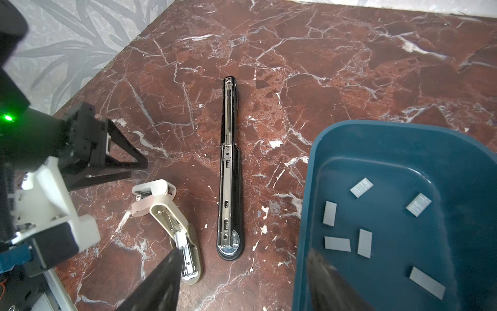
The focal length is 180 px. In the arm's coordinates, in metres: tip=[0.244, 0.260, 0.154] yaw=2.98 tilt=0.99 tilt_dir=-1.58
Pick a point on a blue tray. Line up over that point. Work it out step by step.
Blue tray: at (309, 188)
Going straight down, the gripper lands at: (266, 258)
Error right in the image ≈ 0.055 m
Error up in the image ≈ 0.058 m
Image right, in the arm's axes = (cos(yaw), sin(yaw)) = (cos(2.98), sin(2.98)) = (-0.987, 0.161)
Image up, in the arm's axes = (-sin(yaw), cos(yaw)) = (-0.161, -0.987)
Move = error right × image right + error up × image up = 0.055 × (-0.987, 0.161) + 0.058 × (-0.161, -0.987) = (-0.064, -0.048) m
Goal = tip + move = (0.244, 0.260) + (-0.064, -0.048) = (0.180, 0.212) m
Length of the move = √((-0.064)² + (-0.048)²) = 0.080 m
Already lined up (within 0.02 m)? 0.080 ≥ 0.02, so no
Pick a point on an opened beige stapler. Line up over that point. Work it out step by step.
Opened beige stapler: at (177, 234)
Going straight down, the gripper lands at: (266, 258)
Error right in the image ≈ -0.113 m
Error up in the image ≈ 0.027 m
Image right, in the arm's axes = (cos(yaw), sin(yaw)) = (cos(2.98), sin(2.98)) = (-0.987, 0.161)
Image up, in the arm's axes = (-sin(yaw), cos(yaw)) = (-0.161, -0.987)
Move = error right × image right + error up × image up = -0.113 × (-0.987, 0.161) + 0.027 × (-0.161, -0.987) = (0.107, -0.045) m
Goal = tip + move = (0.244, 0.260) + (0.107, -0.045) = (0.351, 0.215) m
Length of the move = √(0.107² + (-0.045)²) = 0.116 m
Already lined up (within 0.02 m)? 0.116 ≥ 0.02, so no
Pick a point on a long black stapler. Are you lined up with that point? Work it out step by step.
Long black stapler: at (229, 175)
Going straight down, the gripper lands at: (266, 258)
Error right in the image ≈ -0.042 m
Error up in the image ≈ 0.096 m
Image right, in the arm's axes = (cos(yaw), sin(yaw)) = (cos(2.98), sin(2.98)) = (-0.987, 0.161)
Image up, in the arm's axes = (-sin(yaw), cos(yaw)) = (-0.161, -0.987)
Move = error right × image right + error up × image up = -0.042 × (-0.987, 0.161) + 0.096 × (-0.161, -0.987) = (0.026, -0.102) m
Goal = tip + move = (0.244, 0.260) + (0.026, -0.102) = (0.270, 0.158) m
Length of the move = √(0.026² + (-0.102)²) = 0.105 m
Lined up (within 0.02 m)? 0.105 ≥ 0.02, so no
